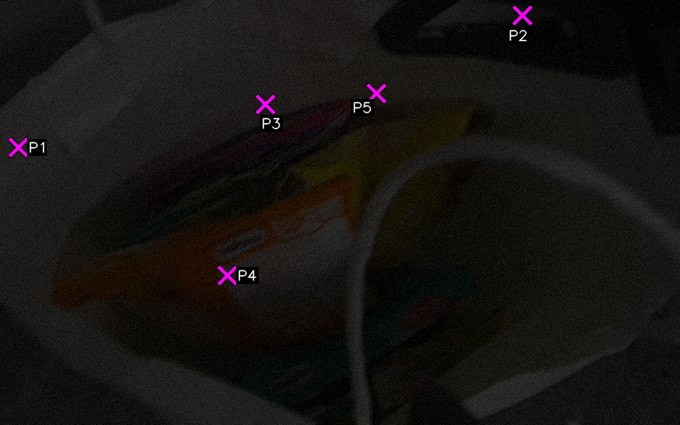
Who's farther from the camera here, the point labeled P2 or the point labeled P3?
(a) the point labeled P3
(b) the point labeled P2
(a)
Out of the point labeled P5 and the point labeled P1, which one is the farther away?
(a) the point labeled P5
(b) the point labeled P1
(a)
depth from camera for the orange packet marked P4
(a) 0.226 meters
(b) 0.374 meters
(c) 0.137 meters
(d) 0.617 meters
(a)
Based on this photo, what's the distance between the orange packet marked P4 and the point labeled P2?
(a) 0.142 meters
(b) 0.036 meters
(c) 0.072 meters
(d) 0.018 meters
(a)
